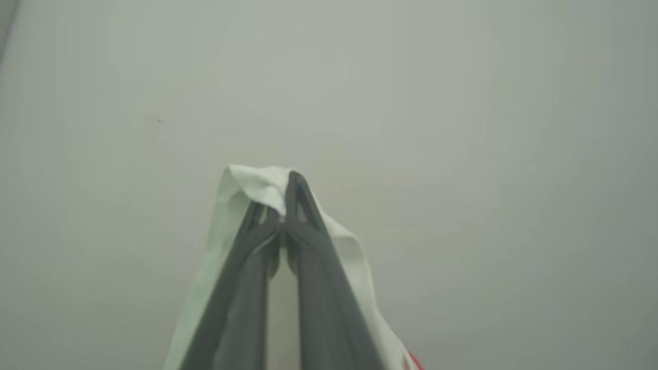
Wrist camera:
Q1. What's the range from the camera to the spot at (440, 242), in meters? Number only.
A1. 0.496

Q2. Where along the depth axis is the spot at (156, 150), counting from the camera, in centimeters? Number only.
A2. 40.5

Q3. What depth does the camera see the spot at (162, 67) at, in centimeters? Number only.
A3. 39.5

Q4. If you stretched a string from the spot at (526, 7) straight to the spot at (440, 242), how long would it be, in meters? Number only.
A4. 0.383

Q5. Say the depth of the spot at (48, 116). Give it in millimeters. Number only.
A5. 372

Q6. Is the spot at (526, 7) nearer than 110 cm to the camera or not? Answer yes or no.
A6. Yes.

